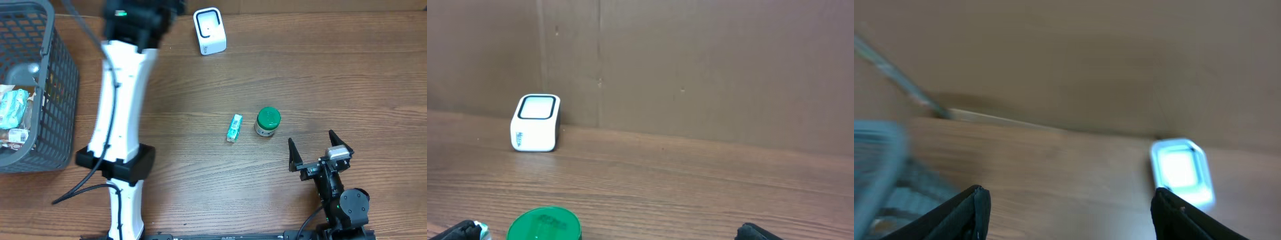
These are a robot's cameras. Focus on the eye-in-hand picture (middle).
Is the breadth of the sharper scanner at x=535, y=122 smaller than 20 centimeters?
Yep
